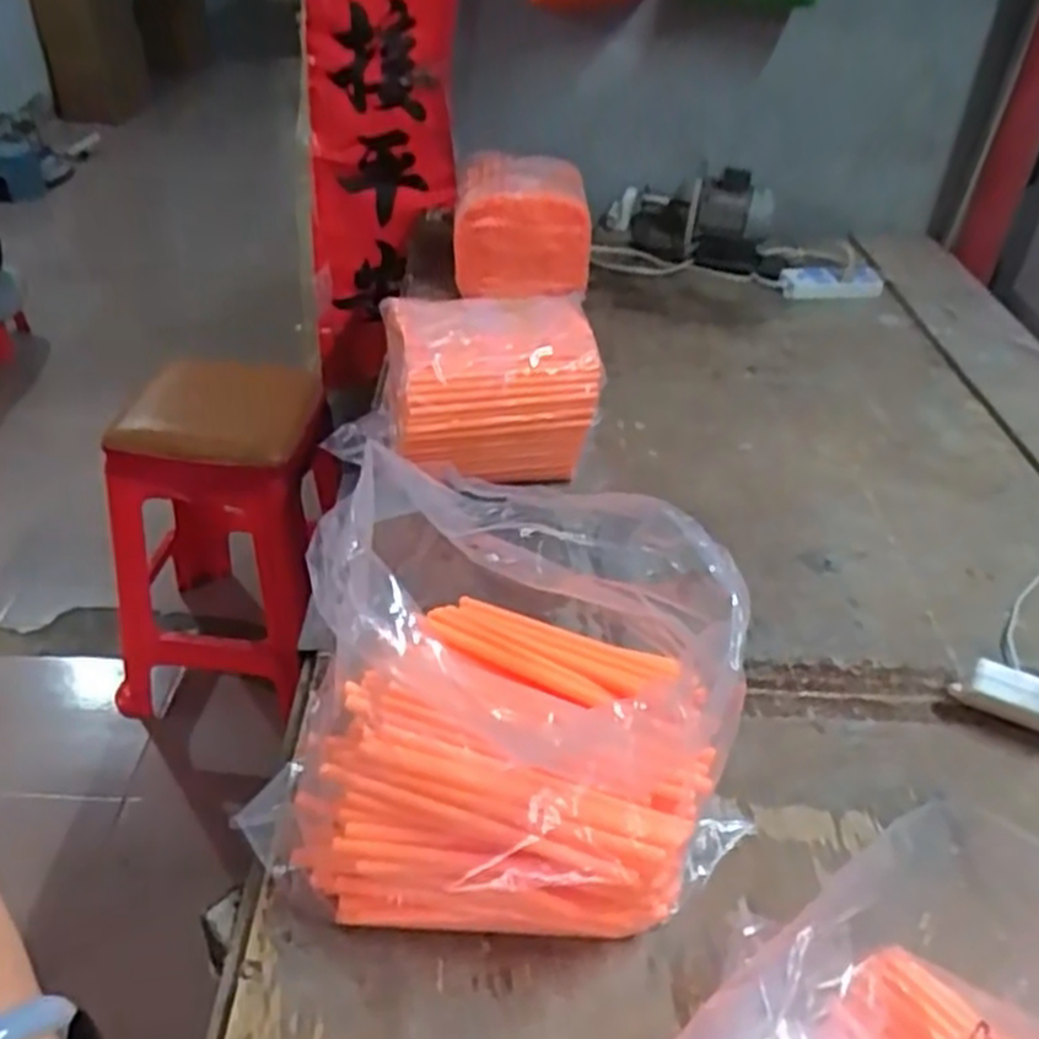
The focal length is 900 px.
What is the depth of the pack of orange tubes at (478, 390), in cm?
100.5
